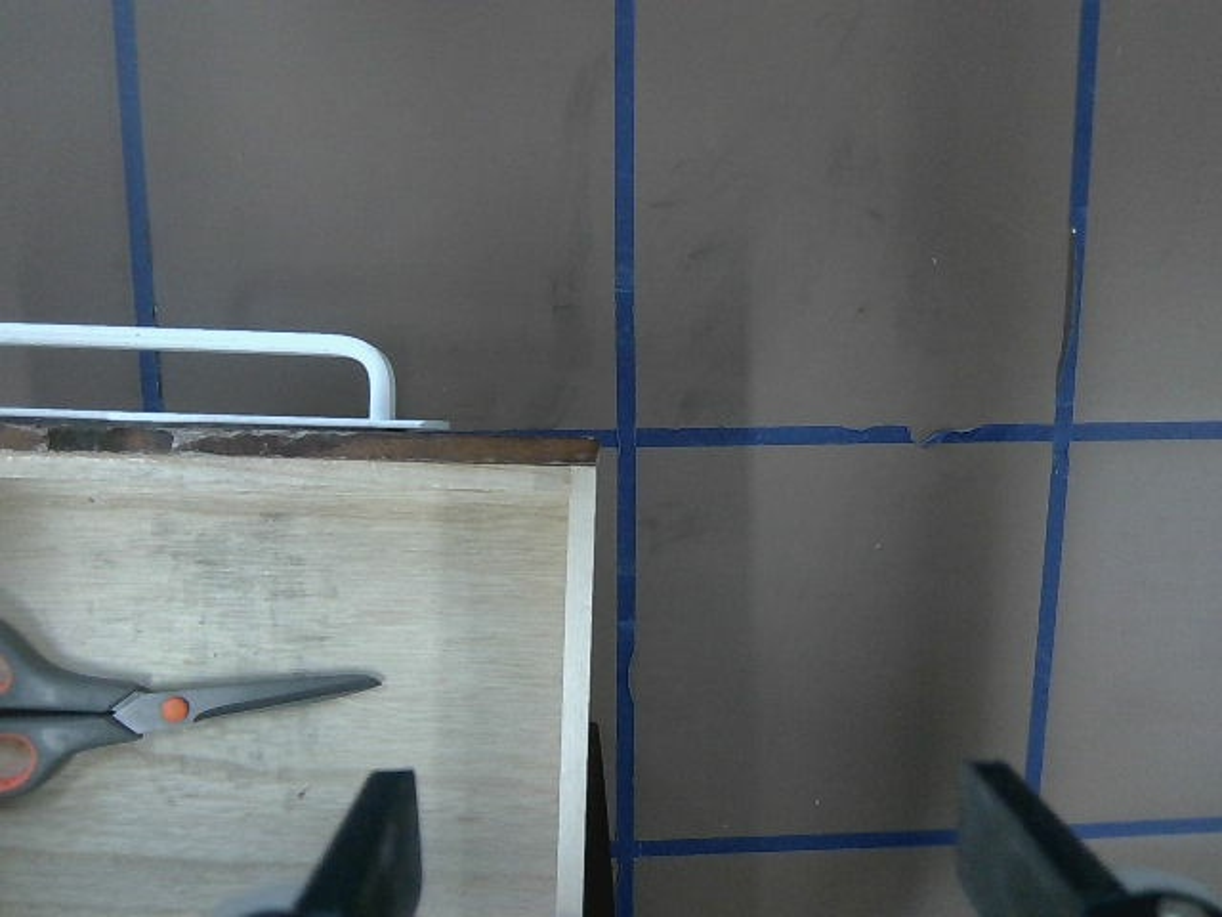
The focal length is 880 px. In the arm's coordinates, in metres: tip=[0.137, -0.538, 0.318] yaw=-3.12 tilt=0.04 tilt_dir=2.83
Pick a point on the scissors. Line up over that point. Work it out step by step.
Scissors: pixel (58, 711)
Going straight down, the gripper lands at: (616, 504)
Offset right in the picture: about -0.225 m
Offset up in the picture: about -0.055 m
Picture right, in the arm's axes = (cos(yaw), sin(yaw)) = (cos(-3.12), sin(-3.12)) = (-1.000, -0.022)
Picture up, in the arm's axes = (-sin(yaw), cos(yaw)) = (0.022, -1.000)
Move = offset right * picture right + offset up * picture up = -0.225 * (-1.000, -0.022) + (-0.055) * (0.022, -1.000) = (0.224, 0.060) m
Target = tip + move = (0.137, -0.538) + (0.224, 0.060) = (0.361, -0.478) m
Distance to move = sqrt(0.224^2 + 0.060^2) = 0.232 m
Lined up before moving (within 0.02 m)? 0.232 >= 0.02, so no
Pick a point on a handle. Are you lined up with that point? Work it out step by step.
Handle: pixel (14, 333)
Going straight down, the gripper lands at: (616, 504)
Offset right in the picture: about -0.219 m
Offset up in the picture: about 0.091 m
Picture right, in the arm's axes = (cos(yaw), sin(yaw)) = (cos(-3.12), sin(-3.12)) = (-1.000, -0.022)
Picture up, in the arm's axes = (-sin(yaw), cos(yaw)) = (0.022, -1.000)
Move = offset right * picture right + offset up * picture up = -0.219 * (-1.000, -0.022) + 0.091 * (0.022, -1.000) = (0.221, -0.086) m
Target = tip + move = (0.137, -0.538) + (0.221, -0.086) = (0.358, -0.624) m
Distance to move = sqrt(0.221^2 + (-0.086)^2) = 0.237 m
Lined up (within 0.02 m)? 0.237 >= 0.02, so no
